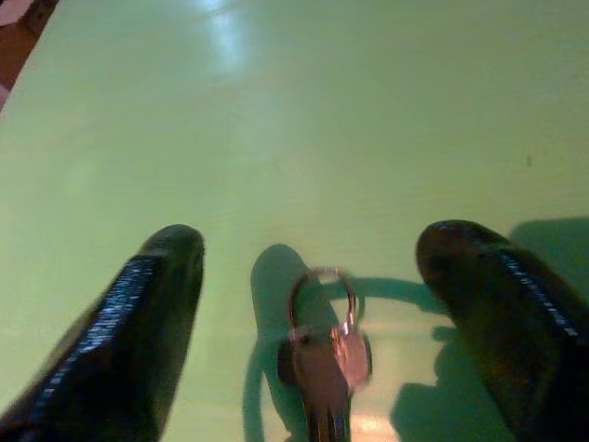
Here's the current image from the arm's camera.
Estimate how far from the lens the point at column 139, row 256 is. 0.079 metres
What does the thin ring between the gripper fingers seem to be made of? Shiny metal
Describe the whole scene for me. Two dark gripper fingers reach in from the lower left and lower right over a smooth green surface. Between them, near the bottom edge, is what looks like a small bunch of keys on a ring. Dark shadows fall on the surface, and there is a bright reflection near the top.
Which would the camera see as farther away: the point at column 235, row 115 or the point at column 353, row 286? The point at column 235, row 115
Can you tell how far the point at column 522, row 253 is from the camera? 0.075 metres
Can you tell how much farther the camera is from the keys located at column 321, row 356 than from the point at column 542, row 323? 0.040 metres
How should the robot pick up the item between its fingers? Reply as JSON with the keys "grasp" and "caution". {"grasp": "Close the fingers gently on the wider parts just below the ring", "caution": "The loose parts may swing or slip, so lift slowly"}
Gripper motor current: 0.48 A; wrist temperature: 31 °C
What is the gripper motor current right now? 0.48 A
